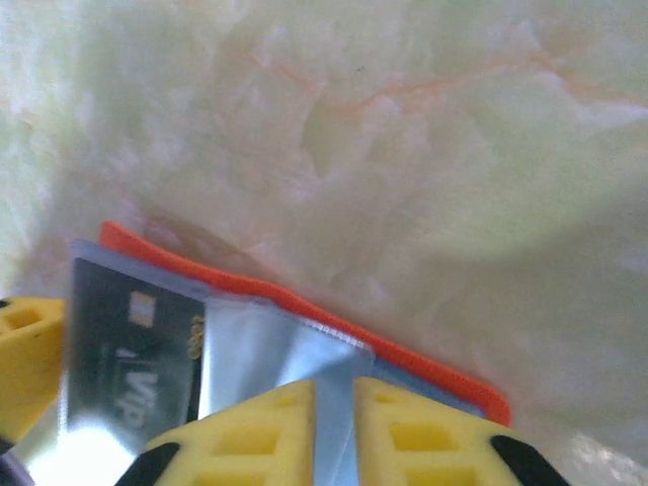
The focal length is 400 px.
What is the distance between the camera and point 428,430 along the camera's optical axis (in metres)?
0.071

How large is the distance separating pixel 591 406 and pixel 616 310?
0.022 meters

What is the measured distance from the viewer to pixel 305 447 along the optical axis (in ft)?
0.226

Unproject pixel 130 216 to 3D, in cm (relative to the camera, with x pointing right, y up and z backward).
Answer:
(-7.7, 1.1, -15.3)

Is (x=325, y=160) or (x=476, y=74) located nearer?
(x=476, y=74)

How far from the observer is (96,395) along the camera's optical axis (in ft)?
0.478

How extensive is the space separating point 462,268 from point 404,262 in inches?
0.56

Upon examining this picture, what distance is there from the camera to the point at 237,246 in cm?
12.8

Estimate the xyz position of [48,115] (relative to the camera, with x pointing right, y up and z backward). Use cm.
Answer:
(-12.2, 5.6, -17.1)

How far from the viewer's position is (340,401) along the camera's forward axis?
109 mm

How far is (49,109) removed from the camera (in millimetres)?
170

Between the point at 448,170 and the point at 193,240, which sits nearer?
the point at 448,170

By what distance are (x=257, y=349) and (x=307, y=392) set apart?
0.132 ft

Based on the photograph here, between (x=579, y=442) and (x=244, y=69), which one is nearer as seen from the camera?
(x=579, y=442)

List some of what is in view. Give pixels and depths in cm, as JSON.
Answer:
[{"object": "holder", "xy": [304, 304], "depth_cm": 11.7}]

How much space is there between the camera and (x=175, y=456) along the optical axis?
0.061m

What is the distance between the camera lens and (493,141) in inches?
3.42

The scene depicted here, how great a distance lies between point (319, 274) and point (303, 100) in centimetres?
4.9
